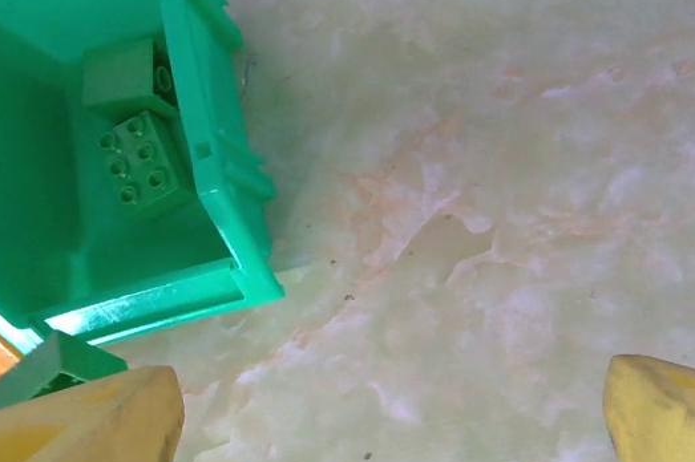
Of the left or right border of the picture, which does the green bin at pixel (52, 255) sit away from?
right
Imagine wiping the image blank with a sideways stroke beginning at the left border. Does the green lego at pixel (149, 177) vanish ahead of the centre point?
yes
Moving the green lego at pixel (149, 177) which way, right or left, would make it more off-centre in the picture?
left
